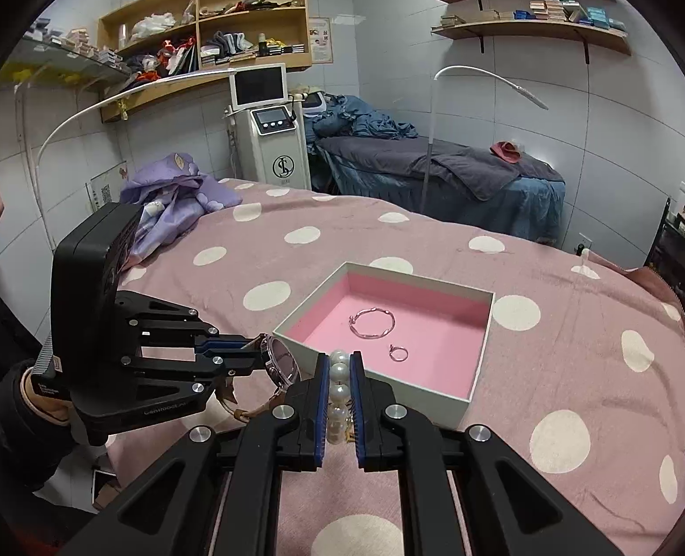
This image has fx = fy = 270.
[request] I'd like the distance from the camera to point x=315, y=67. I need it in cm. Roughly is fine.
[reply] 211 centimeters.
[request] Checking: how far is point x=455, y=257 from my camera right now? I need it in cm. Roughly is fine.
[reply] 42 centimeters.
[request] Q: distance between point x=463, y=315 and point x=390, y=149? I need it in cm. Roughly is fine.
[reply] 123 centimeters.
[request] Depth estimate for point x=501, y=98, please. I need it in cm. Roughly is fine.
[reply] 108 centimeters.
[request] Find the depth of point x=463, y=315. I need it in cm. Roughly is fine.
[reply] 30 centimeters.
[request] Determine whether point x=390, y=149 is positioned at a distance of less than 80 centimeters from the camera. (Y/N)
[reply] N.
